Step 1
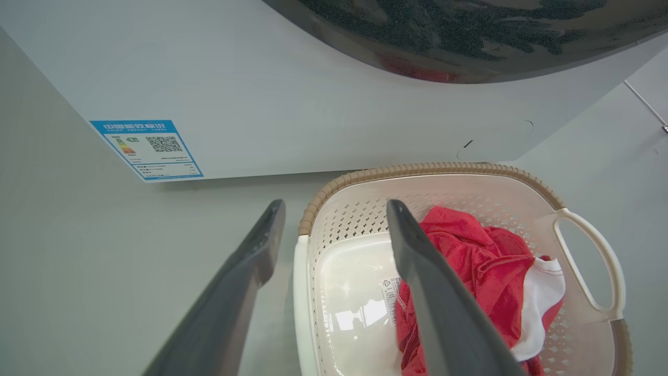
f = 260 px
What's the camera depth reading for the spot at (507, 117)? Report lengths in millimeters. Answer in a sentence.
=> It's 345 mm away.
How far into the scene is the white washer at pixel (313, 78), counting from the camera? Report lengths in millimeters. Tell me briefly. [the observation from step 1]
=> Roughly 224 mm from the viewpoint.
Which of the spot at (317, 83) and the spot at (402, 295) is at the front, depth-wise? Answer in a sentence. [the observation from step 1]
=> The closer one is the spot at (317, 83).
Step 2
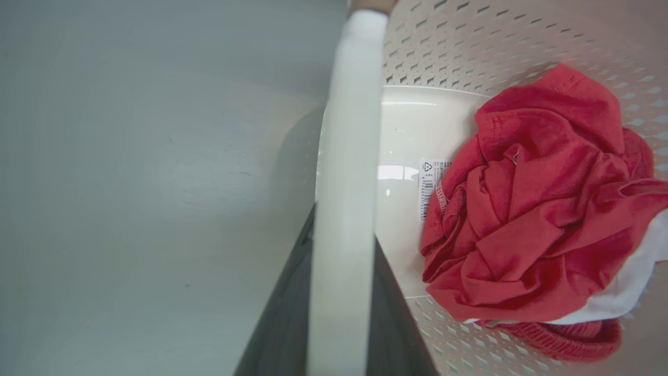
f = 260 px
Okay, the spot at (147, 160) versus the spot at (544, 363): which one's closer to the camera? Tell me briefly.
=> Going with the spot at (544, 363).
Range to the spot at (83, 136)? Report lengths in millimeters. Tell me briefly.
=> Depth: 177 mm.
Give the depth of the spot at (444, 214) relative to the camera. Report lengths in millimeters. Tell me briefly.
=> 212 mm from the camera.
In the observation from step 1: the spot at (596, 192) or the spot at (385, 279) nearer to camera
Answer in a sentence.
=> That would be the spot at (385, 279).
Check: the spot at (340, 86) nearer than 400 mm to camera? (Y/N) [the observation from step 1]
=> Y
